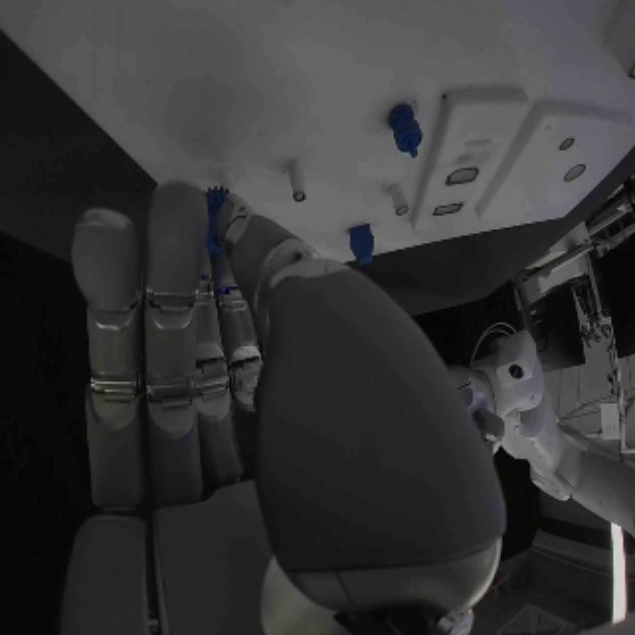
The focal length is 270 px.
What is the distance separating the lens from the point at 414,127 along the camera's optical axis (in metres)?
0.117

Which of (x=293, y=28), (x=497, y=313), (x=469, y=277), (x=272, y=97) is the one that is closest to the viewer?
(x=293, y=28)

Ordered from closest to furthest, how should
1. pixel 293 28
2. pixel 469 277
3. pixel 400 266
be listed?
pixel 293 28 < pixel 400 266 < pixel 469 277

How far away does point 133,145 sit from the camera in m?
0.101

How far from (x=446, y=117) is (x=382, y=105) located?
0.036 metres

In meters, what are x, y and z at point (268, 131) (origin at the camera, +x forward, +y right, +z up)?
(0.120, -0.023, 0.075)

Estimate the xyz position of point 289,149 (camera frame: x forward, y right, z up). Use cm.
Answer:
(13.4, -1.4, 7.4)

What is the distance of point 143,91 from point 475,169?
19.7 centimetres

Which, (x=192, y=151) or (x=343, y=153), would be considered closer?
(x=192, y=151)

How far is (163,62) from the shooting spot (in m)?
0.073

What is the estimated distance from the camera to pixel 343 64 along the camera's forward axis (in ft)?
0.310

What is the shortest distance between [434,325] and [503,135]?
1.166 m

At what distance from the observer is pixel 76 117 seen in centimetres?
7.6

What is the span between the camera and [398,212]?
0.591 ft

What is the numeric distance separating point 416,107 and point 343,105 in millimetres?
40

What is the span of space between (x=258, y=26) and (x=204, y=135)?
0.174 feet

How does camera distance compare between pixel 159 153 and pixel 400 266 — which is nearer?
pixel 159 153

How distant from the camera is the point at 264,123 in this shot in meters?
0.115

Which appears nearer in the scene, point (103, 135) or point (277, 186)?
point (103, 135)

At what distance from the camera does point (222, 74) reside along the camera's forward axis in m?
0.087

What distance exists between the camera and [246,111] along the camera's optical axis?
106mm

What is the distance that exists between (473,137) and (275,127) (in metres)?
0.115

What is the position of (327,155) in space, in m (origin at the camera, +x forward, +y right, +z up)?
(0.143, 0.007, 0.075)
